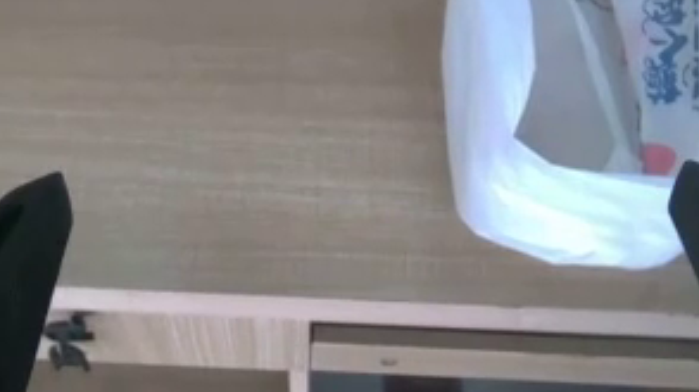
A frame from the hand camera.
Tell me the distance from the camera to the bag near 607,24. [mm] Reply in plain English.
Estimated at 582 millimeters.
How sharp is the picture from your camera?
Somewhat blurry and low-resolution
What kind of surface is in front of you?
It is a light brown surface with a wood-grain look.
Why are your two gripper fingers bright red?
They aren't red; the gripper fingers are black.
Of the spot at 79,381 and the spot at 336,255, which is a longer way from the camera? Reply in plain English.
My answer is the spot at 79,381.
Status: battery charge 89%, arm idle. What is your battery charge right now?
My battery charge is 89%.
